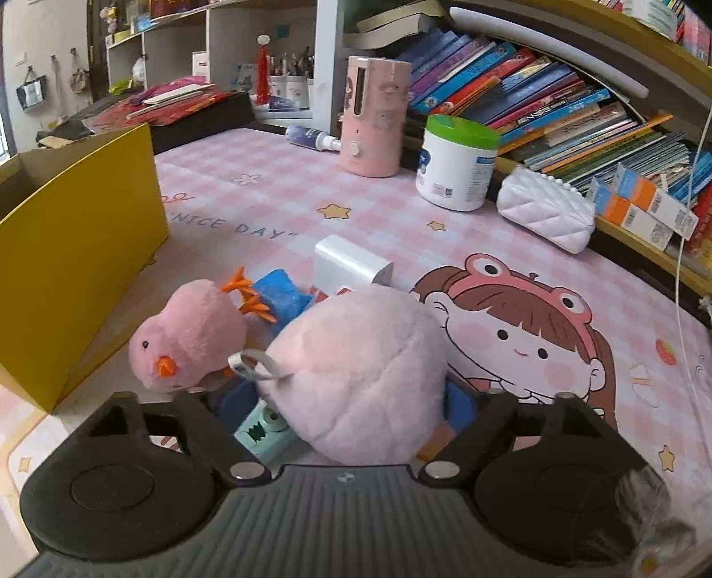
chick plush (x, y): (187, 343)
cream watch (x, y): no cream watch visible
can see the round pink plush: yep
